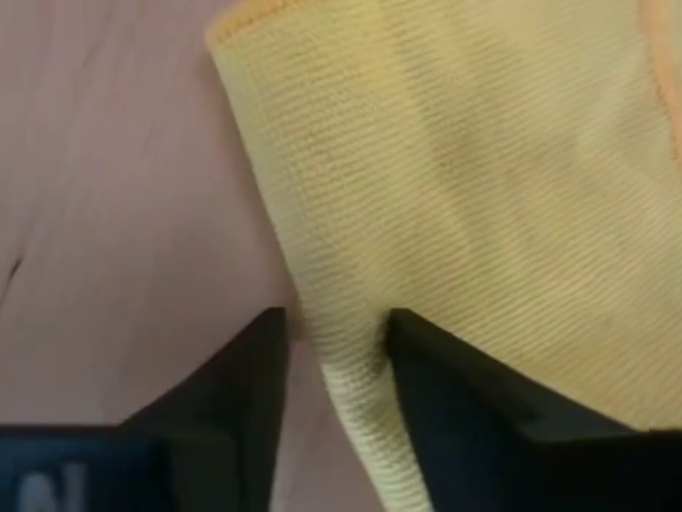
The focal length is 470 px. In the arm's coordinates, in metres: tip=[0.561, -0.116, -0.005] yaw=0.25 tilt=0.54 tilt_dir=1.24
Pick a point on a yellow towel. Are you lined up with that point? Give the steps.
Yellow towel: at (489, 137)
Where the gripper would land: (330, 335)
Error right in the picture ≈ 0.036 m
Error up in the picture ≈ 0.048 m
Picture right, in the arm's axes = (cos(yaw), sin(yaw)) = (cos(0.25), sin(0.25)) = (0.969, 0.247)
Picture up, in the arm's axes = (-sin(yaw), cos(yaw)) = (-0.247, 0.969)
Move = error right × picture right + error up × picture up = 0.036 × (0.969, 0.247) + 0.048 × (-0.247, 0.969) = (0.023, 0.055) m
Target = tip + move = (0.561, -0.116) + (0.023, 0.055) = (0.584, -0.061) m
Distance to move = √(0.023² + 0.055²) = 0.060 m
Lined up (within 0.02 m)? 0.060 ≥ 0.02, so no
